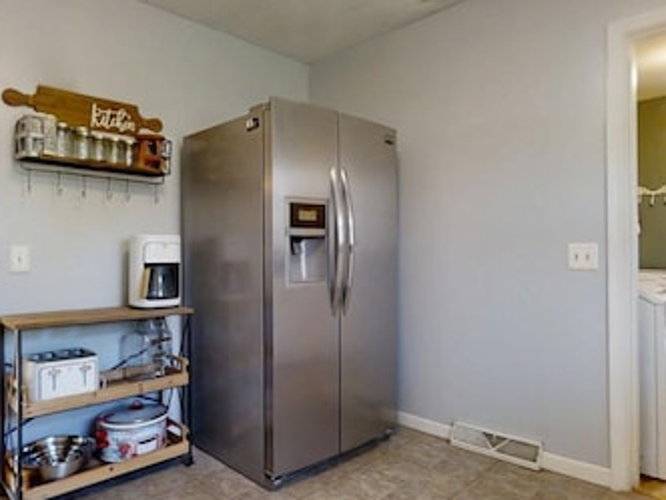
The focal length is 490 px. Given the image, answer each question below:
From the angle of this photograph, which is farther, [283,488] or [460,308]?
[460,308]

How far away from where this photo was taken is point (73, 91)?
236cm

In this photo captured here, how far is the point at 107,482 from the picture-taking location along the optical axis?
224cm

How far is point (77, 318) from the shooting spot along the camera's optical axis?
82.6 inches

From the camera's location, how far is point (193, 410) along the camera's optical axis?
108 inches

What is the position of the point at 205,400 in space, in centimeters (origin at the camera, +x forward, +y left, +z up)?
(265, 72, -83)

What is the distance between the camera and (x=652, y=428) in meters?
2.42

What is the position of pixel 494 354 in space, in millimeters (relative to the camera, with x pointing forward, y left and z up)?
(2715, -853, -562)

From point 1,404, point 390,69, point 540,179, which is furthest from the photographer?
point 390,69

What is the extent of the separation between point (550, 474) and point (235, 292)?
178cm

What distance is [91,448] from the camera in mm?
2287

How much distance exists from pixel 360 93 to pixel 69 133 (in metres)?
1.88

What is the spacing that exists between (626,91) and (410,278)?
1.44 meters

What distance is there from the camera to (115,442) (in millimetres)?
2216

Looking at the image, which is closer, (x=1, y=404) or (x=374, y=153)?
(x=1, y=404)

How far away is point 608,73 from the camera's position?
235 cm

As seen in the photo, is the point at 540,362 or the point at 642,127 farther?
the point at 642,127

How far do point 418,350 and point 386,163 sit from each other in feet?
3.75

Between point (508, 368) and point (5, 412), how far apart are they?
97.2 inches

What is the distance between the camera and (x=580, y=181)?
2.44 meters

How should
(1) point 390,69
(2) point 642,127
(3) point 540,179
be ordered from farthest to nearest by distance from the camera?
1. (2) point 642,127
2. (1) point 390,69
3. (3) point 540,179

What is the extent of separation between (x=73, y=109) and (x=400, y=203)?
6.31 feet

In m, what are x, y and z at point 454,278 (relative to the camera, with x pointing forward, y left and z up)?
(2.87, -0.68, -0.16)
